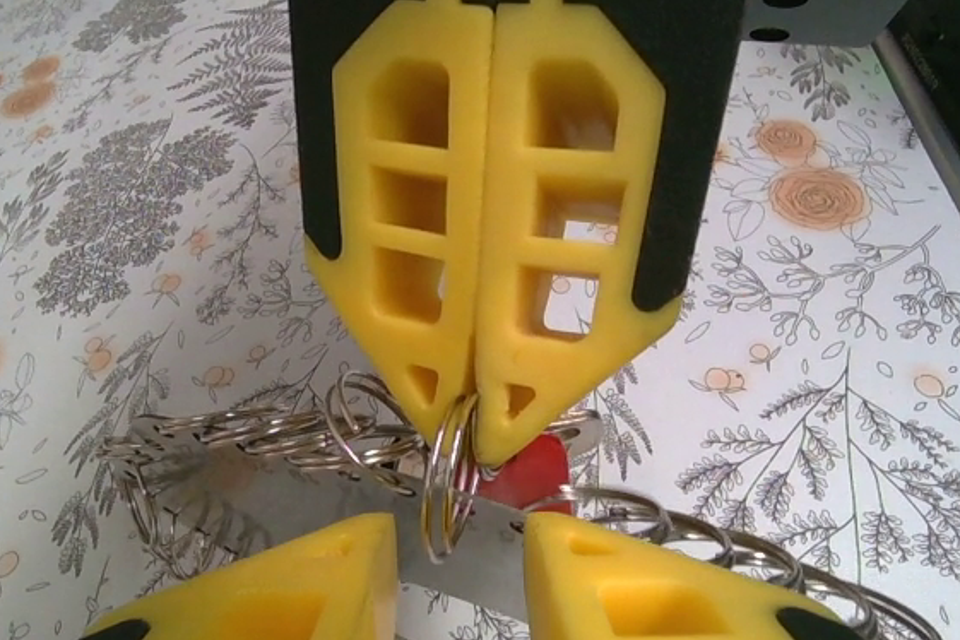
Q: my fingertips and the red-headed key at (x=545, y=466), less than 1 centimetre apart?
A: no
